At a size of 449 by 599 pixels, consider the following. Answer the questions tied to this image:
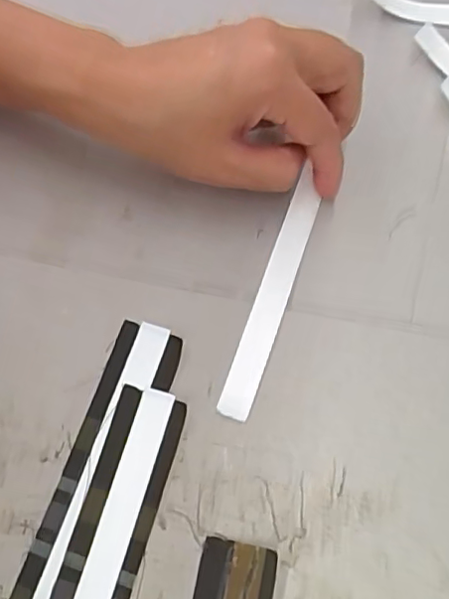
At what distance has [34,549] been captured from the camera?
24.1 cm

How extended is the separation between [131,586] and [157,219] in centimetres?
17.4

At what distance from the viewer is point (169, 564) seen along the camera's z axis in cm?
24.4

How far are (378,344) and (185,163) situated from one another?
4.90 inches

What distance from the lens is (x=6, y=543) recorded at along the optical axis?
0.243 m

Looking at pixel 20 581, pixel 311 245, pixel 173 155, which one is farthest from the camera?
pixel 311 245

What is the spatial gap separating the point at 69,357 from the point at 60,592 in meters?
0.101

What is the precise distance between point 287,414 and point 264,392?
0.014 m

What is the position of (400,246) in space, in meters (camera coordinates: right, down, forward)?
(0.089, -0.026, 0.302)

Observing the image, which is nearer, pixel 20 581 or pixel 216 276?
pixel 20 581

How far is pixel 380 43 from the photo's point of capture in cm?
34.4

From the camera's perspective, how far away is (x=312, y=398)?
27.1 cm

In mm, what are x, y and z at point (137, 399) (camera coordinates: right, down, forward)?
(-41, 47, 266)

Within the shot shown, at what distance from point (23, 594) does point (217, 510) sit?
0.286ft

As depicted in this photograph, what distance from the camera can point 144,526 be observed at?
0.813 ft

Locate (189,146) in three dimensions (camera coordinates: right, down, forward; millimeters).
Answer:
(-16, -67, 259)

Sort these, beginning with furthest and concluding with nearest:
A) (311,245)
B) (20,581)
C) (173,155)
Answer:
(311,245) > (173,155) > (20,581)

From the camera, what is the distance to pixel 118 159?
31.5 cm

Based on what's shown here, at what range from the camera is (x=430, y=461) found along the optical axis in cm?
26.3

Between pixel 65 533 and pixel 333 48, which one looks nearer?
pixel 65 533

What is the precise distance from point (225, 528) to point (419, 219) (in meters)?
0.182

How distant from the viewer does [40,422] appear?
0.259 meters
